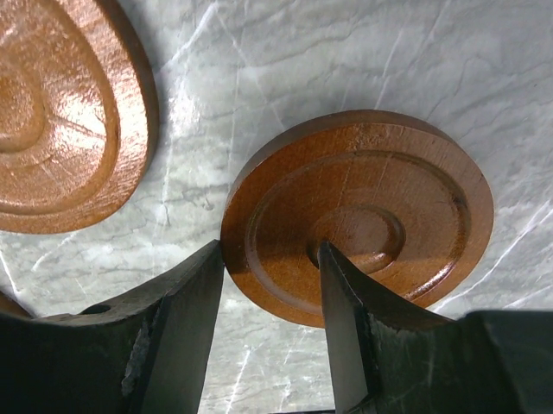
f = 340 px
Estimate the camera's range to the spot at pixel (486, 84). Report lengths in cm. 11.2
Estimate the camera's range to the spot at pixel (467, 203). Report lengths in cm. 12.8
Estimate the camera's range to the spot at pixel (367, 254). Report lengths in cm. 14.9
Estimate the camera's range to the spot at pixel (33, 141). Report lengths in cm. 11.7
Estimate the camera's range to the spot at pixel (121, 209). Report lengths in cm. 14.3
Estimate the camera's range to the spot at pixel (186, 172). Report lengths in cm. 13.2
